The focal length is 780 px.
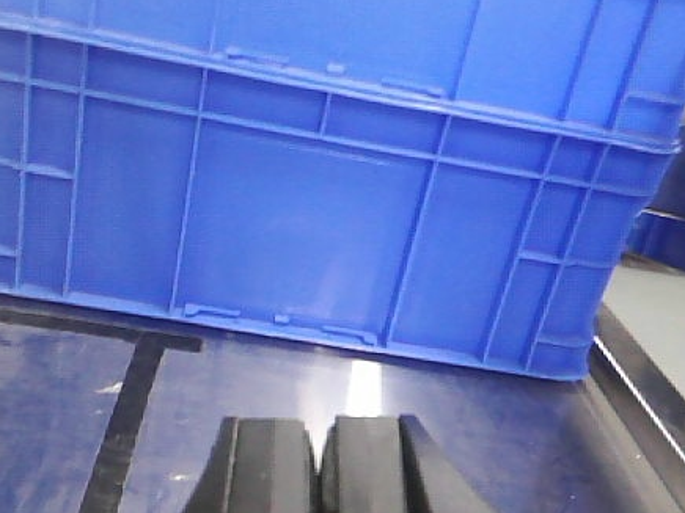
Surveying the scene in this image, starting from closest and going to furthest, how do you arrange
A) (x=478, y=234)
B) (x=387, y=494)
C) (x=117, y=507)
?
(x=387, y=494) → (x=117, y=507) → (x=478, y=234)

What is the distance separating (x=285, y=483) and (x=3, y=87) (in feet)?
1.30

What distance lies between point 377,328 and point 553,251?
0.12 m

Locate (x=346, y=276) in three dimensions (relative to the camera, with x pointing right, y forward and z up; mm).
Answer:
(3, 484, -13)

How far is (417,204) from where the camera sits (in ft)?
1.53

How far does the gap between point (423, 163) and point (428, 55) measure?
2.42 inches

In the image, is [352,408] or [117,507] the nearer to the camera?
[117,507]

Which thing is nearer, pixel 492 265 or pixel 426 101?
pixel 426 101

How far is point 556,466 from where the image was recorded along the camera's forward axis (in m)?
0.43

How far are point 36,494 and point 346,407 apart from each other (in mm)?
176

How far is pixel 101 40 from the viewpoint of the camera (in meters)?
0.41

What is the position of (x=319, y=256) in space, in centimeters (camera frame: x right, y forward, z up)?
(-1.4, 47.8, 0.0)

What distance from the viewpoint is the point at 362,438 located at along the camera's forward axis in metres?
0.10

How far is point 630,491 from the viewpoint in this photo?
0.43 m

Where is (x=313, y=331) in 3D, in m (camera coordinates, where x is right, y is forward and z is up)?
(-0.019, 0.495, -0.049)

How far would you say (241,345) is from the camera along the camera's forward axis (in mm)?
480

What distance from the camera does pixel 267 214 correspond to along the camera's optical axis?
1.523 feet

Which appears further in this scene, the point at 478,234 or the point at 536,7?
the point at 478,234

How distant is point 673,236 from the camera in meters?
0.63

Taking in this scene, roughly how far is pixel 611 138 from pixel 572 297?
0.10 metres

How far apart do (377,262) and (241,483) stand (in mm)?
390

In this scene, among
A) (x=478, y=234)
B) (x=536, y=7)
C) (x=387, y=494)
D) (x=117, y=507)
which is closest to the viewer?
(x=387, y=494)

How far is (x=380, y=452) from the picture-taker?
10.1 cm
